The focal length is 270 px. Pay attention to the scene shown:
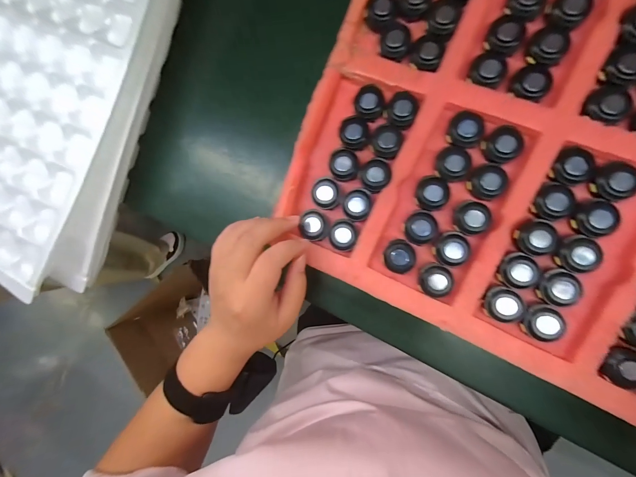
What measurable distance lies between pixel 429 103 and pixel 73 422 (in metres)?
2.017

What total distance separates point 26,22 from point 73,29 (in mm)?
67

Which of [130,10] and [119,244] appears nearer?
[130,10]

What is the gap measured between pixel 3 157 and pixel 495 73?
51.3 cm

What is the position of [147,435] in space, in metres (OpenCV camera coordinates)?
(-0.164, 0.189, 0.257)

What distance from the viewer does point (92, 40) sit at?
10.91 inches

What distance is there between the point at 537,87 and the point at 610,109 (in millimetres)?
54

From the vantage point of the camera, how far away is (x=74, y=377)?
1350 mm

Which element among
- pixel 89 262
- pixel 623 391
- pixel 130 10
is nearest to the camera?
pixel 623 391

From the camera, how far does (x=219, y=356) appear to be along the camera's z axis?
0.243 meters

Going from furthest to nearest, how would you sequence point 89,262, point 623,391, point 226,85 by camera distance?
point 226,85 → point 89,262 → point 623,391

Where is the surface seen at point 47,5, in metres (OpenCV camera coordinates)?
(-0.299, -0.257, 0.296)

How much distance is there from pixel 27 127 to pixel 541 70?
514mm

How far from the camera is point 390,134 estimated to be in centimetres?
24.6

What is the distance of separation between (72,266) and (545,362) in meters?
0.488

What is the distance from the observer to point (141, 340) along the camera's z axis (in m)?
0.888

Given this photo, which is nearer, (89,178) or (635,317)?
(635,317)

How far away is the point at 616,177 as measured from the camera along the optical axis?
20.8 centimetres

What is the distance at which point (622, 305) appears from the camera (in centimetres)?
20.9

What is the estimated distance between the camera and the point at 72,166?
0.286 metres

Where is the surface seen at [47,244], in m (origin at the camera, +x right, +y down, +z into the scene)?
(-0.284, 0.006, 0.283)

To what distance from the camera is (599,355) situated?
0.211m

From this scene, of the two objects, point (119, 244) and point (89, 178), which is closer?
point (89, 178)
